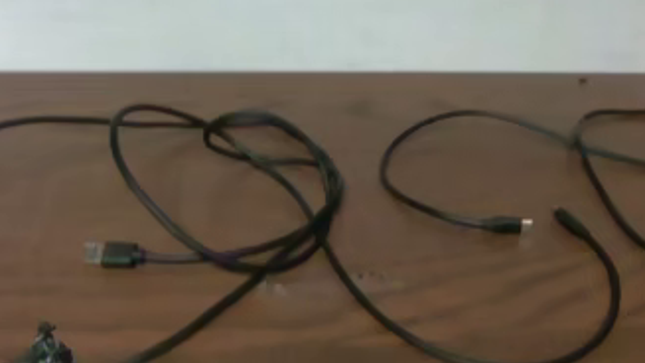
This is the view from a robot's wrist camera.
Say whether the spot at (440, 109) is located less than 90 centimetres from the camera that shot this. yes
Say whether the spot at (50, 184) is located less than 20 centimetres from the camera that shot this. no
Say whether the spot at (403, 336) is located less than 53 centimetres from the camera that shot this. yes
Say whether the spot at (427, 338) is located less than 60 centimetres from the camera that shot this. yes
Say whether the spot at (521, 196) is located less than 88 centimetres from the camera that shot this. yes
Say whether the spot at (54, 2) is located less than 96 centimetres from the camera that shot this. yes
